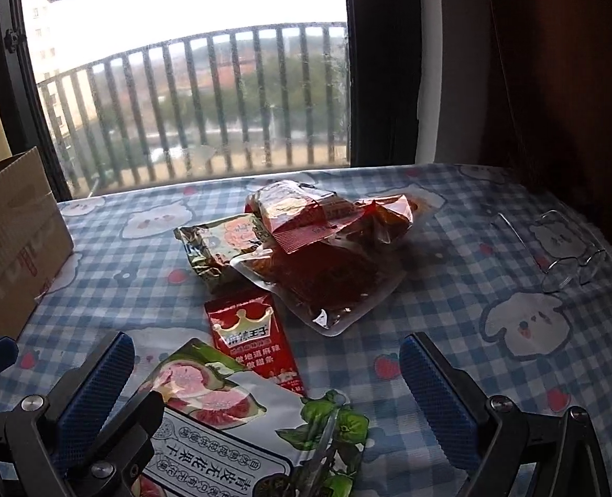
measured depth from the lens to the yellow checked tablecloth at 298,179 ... not in the image
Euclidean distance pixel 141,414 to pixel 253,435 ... 10.1 cm
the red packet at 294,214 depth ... 28.8 cm
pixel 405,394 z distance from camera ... 20.8 cm
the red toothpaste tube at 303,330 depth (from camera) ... red toothpaste tube not found
